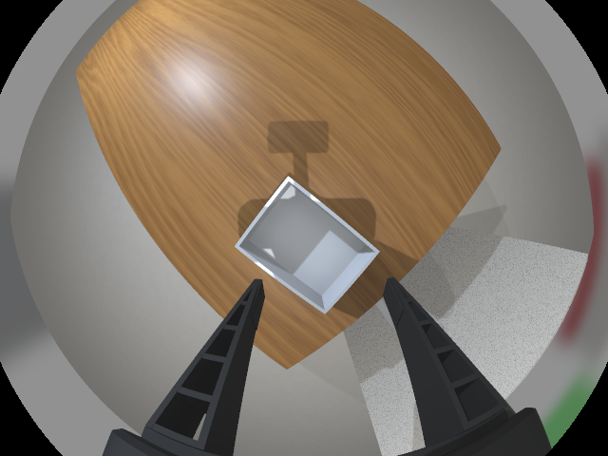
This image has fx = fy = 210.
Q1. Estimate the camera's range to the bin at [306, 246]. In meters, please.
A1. 0.326

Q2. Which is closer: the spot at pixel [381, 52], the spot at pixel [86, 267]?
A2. spot at pixel [381, 52]

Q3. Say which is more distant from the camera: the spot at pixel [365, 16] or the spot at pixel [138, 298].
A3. spot at pixel [138, 298]

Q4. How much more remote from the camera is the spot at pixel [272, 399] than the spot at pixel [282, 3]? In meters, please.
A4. 0.879

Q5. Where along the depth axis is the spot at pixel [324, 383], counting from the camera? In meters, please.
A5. 1.132

